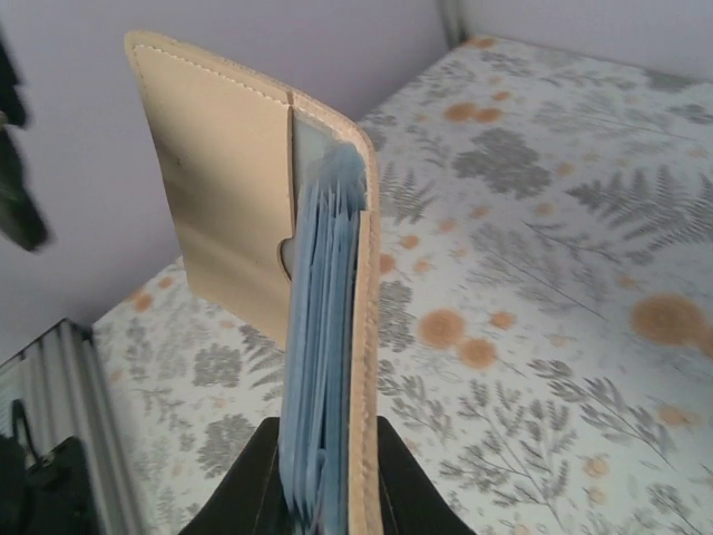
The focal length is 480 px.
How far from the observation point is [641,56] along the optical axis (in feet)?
1.854

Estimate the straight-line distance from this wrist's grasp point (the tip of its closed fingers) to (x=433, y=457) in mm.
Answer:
308

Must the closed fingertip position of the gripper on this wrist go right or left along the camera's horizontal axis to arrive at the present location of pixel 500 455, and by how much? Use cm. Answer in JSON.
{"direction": "right", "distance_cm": 11.1}

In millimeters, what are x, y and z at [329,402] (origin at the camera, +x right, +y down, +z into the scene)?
(-4, 19, 68)

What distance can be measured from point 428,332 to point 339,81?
0.427 meters

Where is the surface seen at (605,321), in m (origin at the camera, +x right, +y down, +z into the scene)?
(0.199, 0.043, 0.397)

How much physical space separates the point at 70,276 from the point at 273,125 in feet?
2.067

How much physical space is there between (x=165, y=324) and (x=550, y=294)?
0.431 metres

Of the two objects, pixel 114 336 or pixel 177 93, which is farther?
pixel 114 336

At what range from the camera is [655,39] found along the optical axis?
0.541 metres

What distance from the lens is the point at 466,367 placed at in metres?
0.412

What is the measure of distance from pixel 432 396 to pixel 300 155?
0.329m

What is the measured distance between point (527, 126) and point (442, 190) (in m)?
0.128

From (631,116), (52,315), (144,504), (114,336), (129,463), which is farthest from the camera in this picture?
(52,315)

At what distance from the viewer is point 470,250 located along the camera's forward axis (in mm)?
487

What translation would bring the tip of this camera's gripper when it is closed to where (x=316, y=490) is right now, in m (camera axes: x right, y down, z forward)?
(0.000, -0.005, -0.033)

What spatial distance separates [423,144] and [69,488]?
0.553 m

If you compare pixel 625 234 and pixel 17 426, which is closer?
pixel 625 234

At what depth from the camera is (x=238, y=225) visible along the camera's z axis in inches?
5.85

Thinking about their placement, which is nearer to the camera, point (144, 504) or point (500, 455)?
point (500, 455)

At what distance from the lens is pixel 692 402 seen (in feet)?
1.120

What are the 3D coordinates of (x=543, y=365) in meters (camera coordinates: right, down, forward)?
(0.148, 0.078, 0.391)

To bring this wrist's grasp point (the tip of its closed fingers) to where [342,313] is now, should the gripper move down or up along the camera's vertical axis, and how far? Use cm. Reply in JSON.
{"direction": "up", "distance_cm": 2.8}

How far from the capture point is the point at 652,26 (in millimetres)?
534

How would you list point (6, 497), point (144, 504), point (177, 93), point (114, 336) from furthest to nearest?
point (114, 336) → point (144, 504) → point (6, 497) → point (177, 93)

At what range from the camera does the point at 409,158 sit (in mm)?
610

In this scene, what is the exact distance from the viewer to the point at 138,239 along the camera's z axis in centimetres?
64.7
